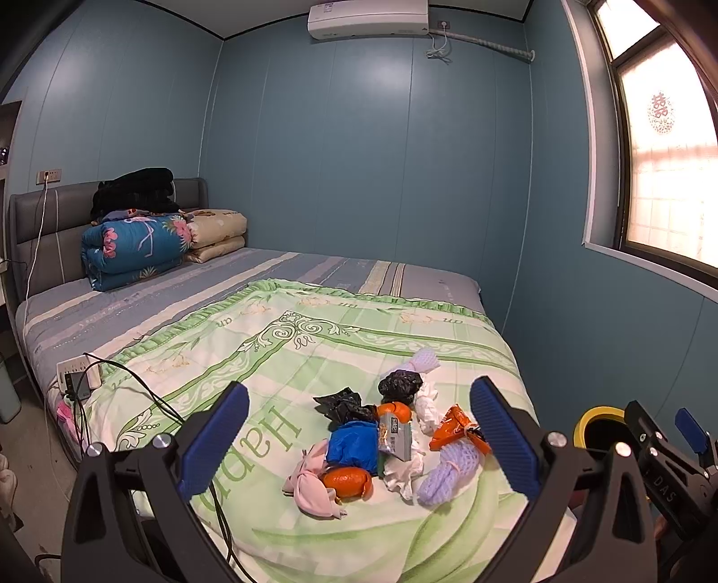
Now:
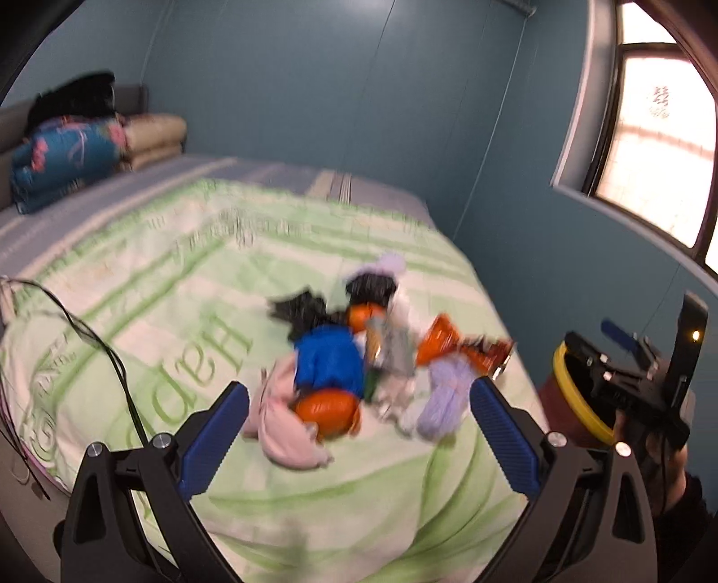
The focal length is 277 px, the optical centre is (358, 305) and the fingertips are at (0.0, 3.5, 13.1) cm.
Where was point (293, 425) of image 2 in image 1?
[319, 488]
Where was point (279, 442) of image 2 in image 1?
[307, 499]
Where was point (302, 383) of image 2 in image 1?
[331, 460]
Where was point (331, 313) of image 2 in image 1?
[364, 408]
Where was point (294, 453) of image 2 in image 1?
[317, 507]
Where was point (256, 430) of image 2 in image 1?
[292, 490]
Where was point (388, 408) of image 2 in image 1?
[395, 482]
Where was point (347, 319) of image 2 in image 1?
[374, 414]
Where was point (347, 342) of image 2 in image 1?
[370, 432]
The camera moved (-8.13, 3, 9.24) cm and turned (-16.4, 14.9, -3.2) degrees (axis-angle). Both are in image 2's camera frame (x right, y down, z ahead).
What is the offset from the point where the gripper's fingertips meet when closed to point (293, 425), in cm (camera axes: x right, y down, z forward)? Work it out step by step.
In image 1: (319, 488)
Lens distortion: too large to triangulate
Depth by eye ≈ 22.1 cm
Right of the camera ≈ -5.7 cm
Down from the camera ≈ 10.6 cm
Offset = (right, down, depth) − fingertips = (-5.7, 10.6, 22.1) − (0.0, 3.5, 13.1) = (-5.7, 7.1, 9.0) cm
Would the fingertips close on that exact spot? no
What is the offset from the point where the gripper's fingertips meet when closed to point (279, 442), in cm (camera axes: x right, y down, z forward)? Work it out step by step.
In image 1: (307, 499)
Lens distortion: too large to triangulate
Depth by eye ≈ 20.9 cm
Right of the camera ≈ -6.8 cm
Down from the camera ≈ 11.8 cm
Offset = (right, down, depth) − fingertips = (-6.8, 11.8, 20.9) − (0.0, 3.5, 13.1) = (-6.8, 8.3, 7.8) cm
Would the fingertips close on that exact spot? no
